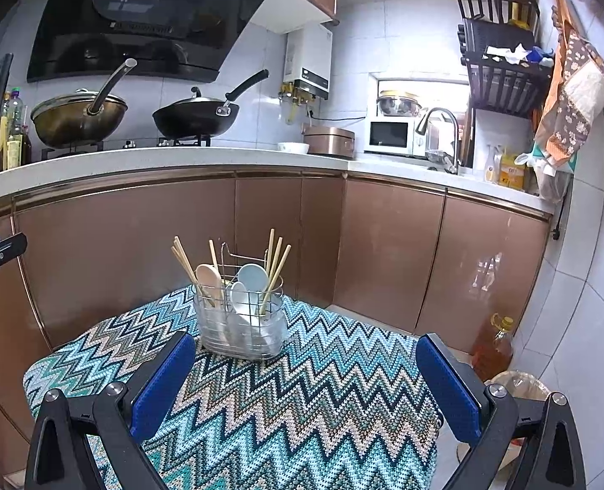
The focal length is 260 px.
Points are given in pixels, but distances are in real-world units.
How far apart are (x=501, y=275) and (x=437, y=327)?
0.37 m

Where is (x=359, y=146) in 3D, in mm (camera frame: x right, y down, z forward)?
(379, -659, 1616)

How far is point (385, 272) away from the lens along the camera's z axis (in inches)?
43.60

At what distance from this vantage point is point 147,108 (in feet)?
2.81

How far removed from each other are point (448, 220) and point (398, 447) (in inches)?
34.43

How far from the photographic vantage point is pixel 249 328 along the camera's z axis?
0.37 meters

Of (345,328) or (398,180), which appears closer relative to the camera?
(345,328)

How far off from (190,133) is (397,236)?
89.6 centimetres

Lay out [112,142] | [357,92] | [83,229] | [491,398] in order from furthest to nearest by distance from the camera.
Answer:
[357,92], [112,142], [83,229], [491,398]

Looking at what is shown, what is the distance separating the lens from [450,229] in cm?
89.3

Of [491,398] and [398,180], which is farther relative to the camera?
[398,180]

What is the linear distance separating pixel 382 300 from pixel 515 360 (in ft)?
2.20

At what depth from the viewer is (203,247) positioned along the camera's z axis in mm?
640

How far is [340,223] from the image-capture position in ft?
3.91

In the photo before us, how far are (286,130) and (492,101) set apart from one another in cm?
125.4

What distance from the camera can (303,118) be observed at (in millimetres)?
1640

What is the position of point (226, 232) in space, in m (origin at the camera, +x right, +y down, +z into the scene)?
(-0.206, -0.035, 0.694)

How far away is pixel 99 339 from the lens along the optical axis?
0.36 metres

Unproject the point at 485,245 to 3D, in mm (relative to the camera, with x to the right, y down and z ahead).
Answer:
(696, -6, 810)

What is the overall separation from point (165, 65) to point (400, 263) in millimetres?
1334

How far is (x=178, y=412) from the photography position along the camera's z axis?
0.26 metres

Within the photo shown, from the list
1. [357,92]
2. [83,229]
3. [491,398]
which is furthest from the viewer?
[357,92]
